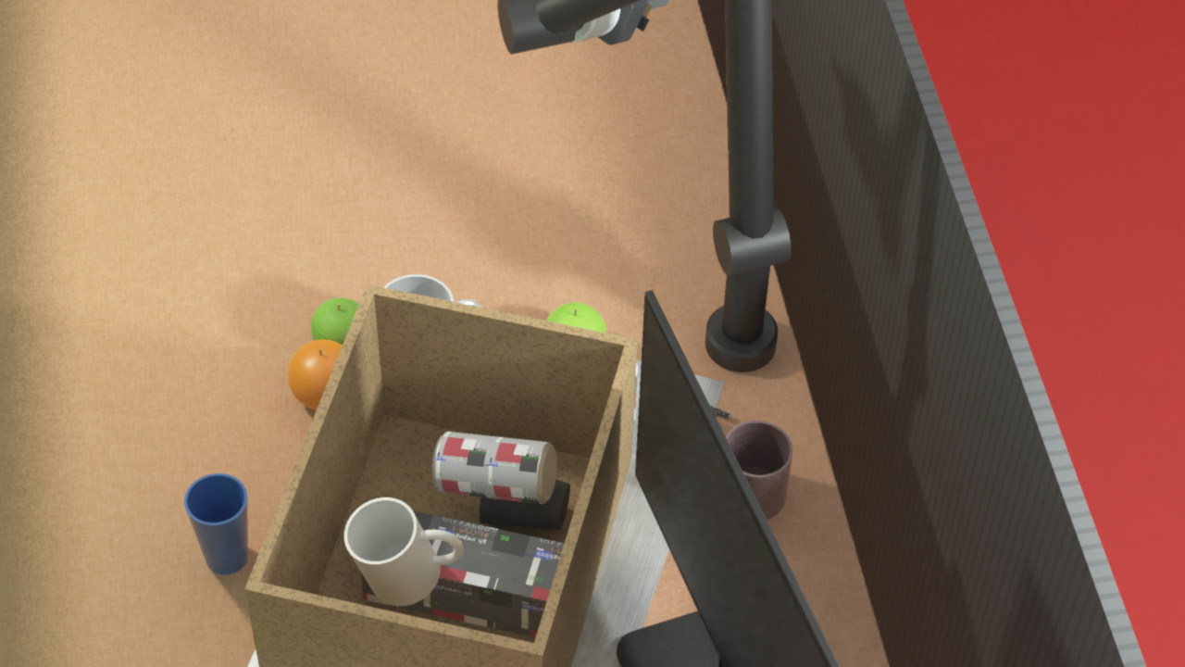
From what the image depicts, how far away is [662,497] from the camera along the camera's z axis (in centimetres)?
245.5

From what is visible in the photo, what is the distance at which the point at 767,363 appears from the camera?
274.4cm

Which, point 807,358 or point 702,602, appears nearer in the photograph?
point 702,602

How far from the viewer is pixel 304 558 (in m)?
2.45

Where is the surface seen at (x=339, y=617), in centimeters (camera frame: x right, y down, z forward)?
(-24.7, 27.6, 228.1)

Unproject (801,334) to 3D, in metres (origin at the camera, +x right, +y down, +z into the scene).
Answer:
(0.298, 0.002, 3.349)

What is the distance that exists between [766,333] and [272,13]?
84.1 cm

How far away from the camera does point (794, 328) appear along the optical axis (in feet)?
11.12

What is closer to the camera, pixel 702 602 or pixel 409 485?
pixel 702 602

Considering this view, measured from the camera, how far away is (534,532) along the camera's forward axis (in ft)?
8.50

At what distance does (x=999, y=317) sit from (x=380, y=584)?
688 millimetres

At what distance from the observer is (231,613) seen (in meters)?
2.52

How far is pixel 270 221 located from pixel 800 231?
2.595 feet

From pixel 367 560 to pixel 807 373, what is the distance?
1054 millimetres

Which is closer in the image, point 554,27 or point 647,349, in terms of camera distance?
point 647,349

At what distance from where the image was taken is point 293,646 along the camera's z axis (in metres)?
2.35

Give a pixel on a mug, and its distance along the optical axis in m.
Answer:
(396, 551), 2.471 m

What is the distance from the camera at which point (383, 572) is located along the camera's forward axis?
2375 millimetres
